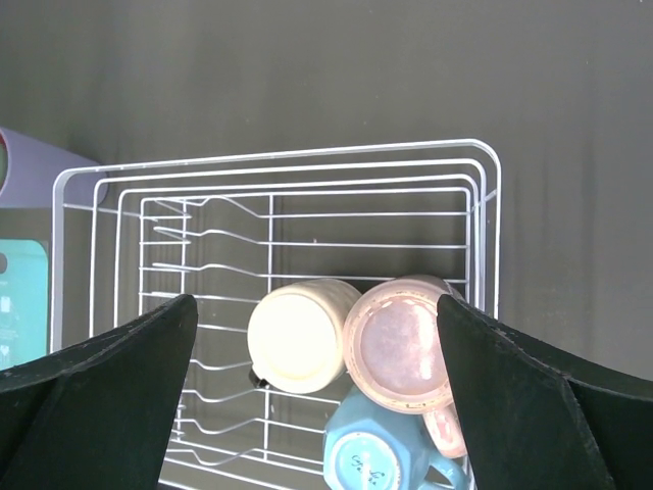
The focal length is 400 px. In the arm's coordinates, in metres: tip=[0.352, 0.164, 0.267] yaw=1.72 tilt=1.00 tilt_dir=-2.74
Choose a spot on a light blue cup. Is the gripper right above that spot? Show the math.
Light blue cup: pixel (380, 448)
Where the gripper would land: (380, 293)
Offset right in the picture ~ -0.002 m
Offset up in the picture ~ -0.099 m
Picture right, in the arm's axes = (cos(yaw), sin(yaw)) = (cos(1.72), sin(1.72)) = (-0.149, 0.989)
Picture up, in the arm's axes = (-sin(yaw), cos(yaw)) = (-0.989, -0.149)
Move = offset right * picture right + offset up * picture up = -0.002 * (-0.149, 0.989) + (-0.099) * (-0.989, -0.149) = (0.098, 0.013) m
Goal = tip + move = (0.352, 0.164) + (0.098, 0.013) = (0.450, 0.177) m
Length of the move = sqrt(0.098**2 + 0.013**2) = 0.099 m
Lined up (within 0.02 m)? 0.099 >= 0.02, so no
